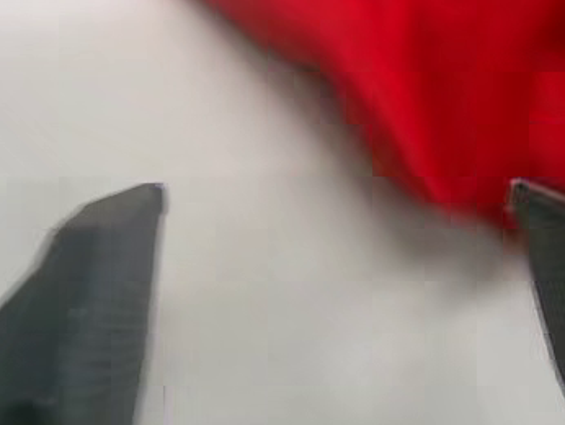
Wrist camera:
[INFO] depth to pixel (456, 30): 13 centimetres
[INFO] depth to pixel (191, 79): 14 centimetres
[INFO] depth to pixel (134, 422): 8 centimetres
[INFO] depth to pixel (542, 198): 9 centimetres
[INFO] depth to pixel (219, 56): 14 centimetres
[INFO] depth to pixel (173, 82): 14 centimetres
